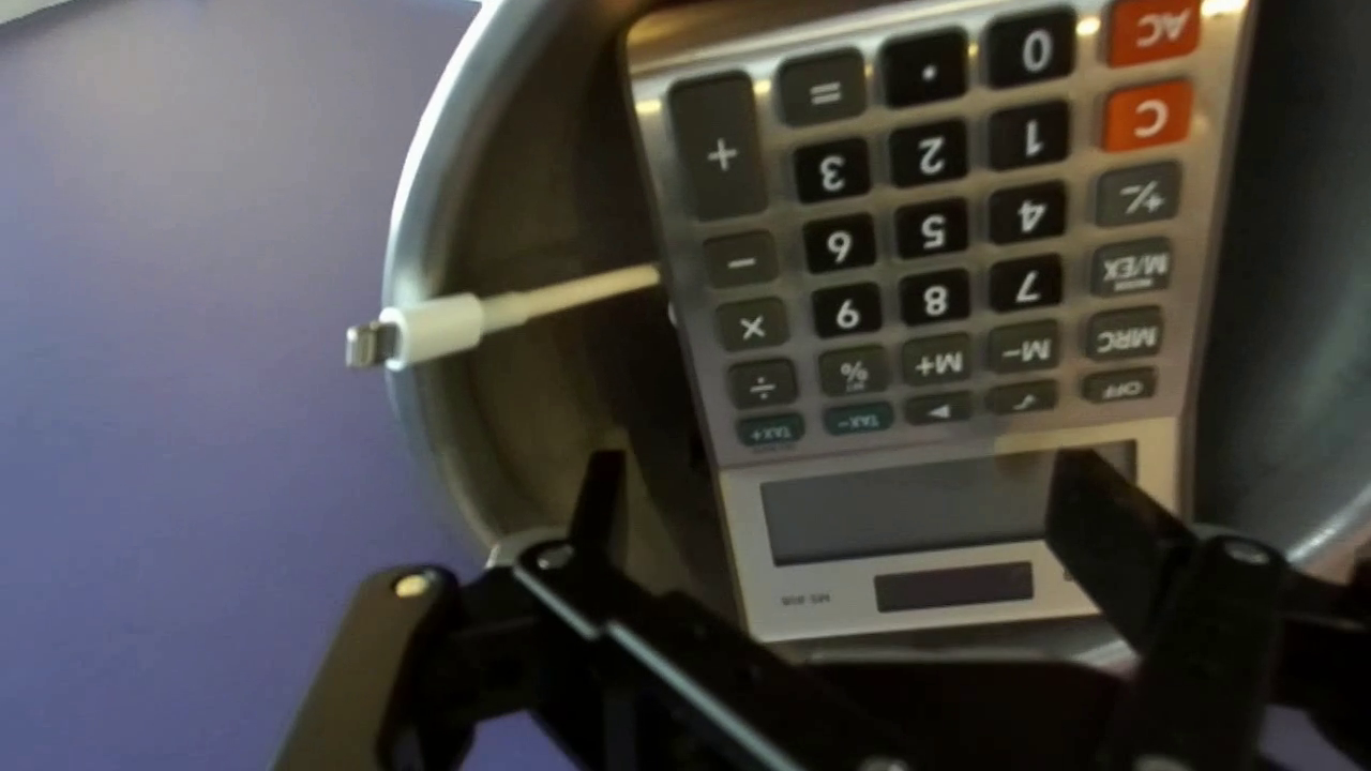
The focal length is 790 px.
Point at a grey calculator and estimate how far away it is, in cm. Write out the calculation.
Location: (931, 247)
Opposite edges: (677, 320), (1204, 320)
Span in pixels = 1204 - 677 = 527 px
Real span ≈ 10.3 cm
Distance from the camera = focal length · real span / span in pixels = 790 · 10.3 / 527 = 15.4 cm
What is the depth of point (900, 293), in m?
0.15
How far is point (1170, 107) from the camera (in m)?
0.13
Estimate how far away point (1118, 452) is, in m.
0.17
